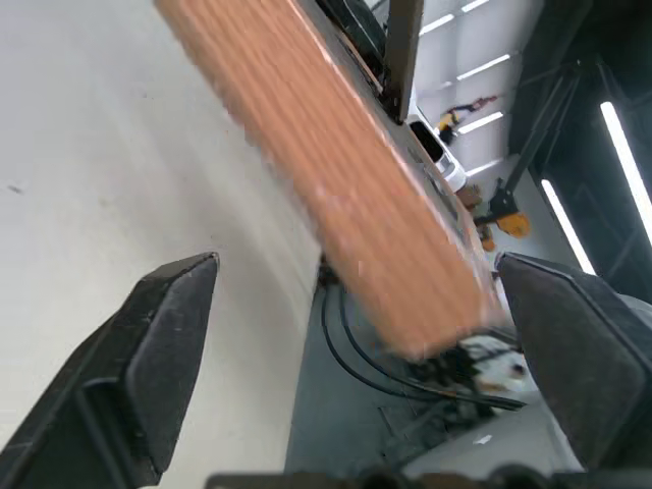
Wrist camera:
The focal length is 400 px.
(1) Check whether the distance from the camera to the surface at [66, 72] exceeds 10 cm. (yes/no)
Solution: Yes
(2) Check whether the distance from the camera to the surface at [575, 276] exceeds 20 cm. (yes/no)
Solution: No
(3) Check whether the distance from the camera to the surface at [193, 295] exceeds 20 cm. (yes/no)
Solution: No
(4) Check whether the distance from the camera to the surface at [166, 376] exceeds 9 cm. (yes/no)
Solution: No
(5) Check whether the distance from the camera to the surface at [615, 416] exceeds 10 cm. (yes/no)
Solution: No
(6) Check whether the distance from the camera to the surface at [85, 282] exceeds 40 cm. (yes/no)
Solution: No
